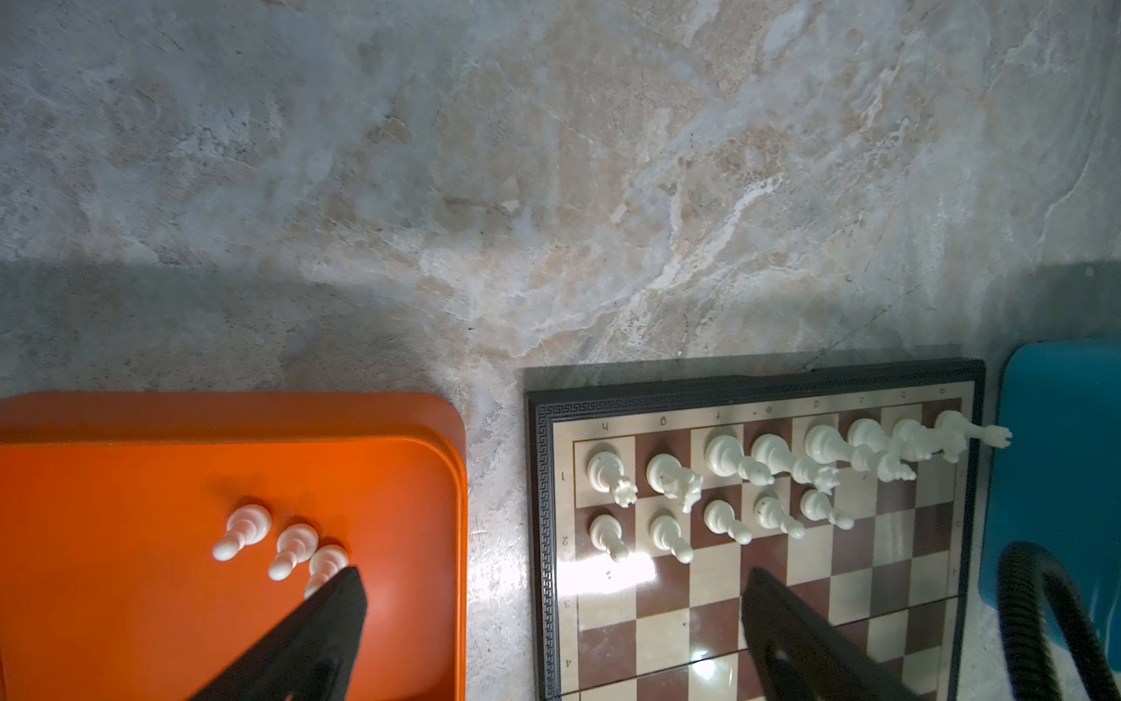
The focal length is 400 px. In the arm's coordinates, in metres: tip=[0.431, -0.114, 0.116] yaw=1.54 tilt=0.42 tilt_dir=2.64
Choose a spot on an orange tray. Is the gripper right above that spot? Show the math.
Orange tray: at (121, 606)
Going straight down, the gripper lands at: (506, 446)
Offset right in the picture ~ -0.164 m
Offset up in the picture ~ -0.054 m
Picture right, in the arm's axes = (cos(yaw), sin(yaw)) = (cos(1.54), sin(1.54)) = (0.031, 1.000)
Picture up, in the arm's axes = (-sin(yaw), cos(yaw)) = (-1.000, 0.031)
Move = offset right * picture right + offset up * picture up = -0.164 * (0.031, 1.000) + (-0.054) * (-1.000, 0.031) = (0.049, -0.166) m
New position = tip + move = (0.431, -0.114) + (0.049, -0.166) = (0.480, -0.280) m
Distance to move = sqrt(0.049**2 + (-0.166)**2) = 0.173 m
Lined up (within 0.02 m)? 0.173 >= 0.02, so no
